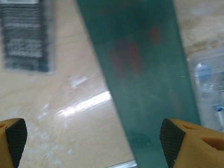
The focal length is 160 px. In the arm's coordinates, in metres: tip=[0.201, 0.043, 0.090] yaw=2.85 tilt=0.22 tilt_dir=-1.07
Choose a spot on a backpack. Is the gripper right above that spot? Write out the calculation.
Backpack: pixel (210, 89)
Where the gripper would land: (107, 80)
Offset right in the picture ≈ 0.099 m
Offset up in the picture ≈ -0.005 m
Picture right, in the arm's axes = (cos(yaw), sin(yaw)) = (cos(2.85), sin(2.85)) = (-0.958, 0.287)
Picture up, in the arm's axes = (-sin(yaw), cos(yaw)) = (-0.287, -0.958)
Move = offset right * picture right + offset up * picture up = 0.099 * (-0.958, 0.287) + (-0.005) * (-0.287, -0.958) = (-0.093, 0.033) m
New position = tip + move = (0.201, 0.043) + (-0.093, 0.033) = (0.108, 0.076) m
Length of the move = sqrt((-0.093)^2 + 0.033^2) = 0.099 m
Lined up (within 0.02 m)? 0.099 >= 0.02, so no
